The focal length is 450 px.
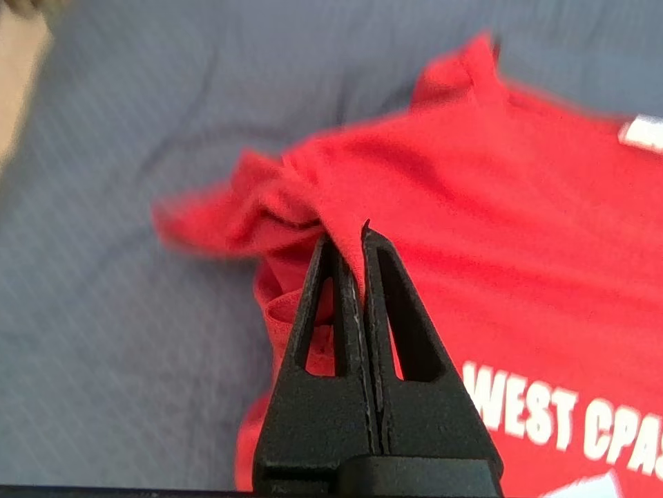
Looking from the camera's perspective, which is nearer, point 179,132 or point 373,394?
point 373,394

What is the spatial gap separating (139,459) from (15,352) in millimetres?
75

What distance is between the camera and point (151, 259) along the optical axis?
0.716 ft

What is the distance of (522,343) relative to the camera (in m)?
0.224

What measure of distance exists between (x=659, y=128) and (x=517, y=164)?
0.097 m

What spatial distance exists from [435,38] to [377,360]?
0.236 meters

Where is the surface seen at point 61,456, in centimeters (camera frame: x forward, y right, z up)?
(18.9, -11.7, -9.0)

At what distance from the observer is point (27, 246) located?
0.212 m

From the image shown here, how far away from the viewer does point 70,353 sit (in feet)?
0.663

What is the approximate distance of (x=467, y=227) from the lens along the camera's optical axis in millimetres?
224

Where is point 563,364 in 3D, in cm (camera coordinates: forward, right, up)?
(23.0, 11.7, -5.8)

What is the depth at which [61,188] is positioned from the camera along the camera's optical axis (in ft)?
0.723

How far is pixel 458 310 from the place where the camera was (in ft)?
0.718

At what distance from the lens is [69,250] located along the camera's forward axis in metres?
0.214

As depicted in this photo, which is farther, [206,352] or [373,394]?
[206,352]

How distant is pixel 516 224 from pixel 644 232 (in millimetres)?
76

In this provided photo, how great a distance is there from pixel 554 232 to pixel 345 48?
0.493 feet

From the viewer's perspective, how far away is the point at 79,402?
0.196 m

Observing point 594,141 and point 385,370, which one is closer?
point 385,370

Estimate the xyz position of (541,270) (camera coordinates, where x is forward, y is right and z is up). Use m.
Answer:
(0.226, 0.103, -0.010)

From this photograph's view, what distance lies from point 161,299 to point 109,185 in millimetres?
65
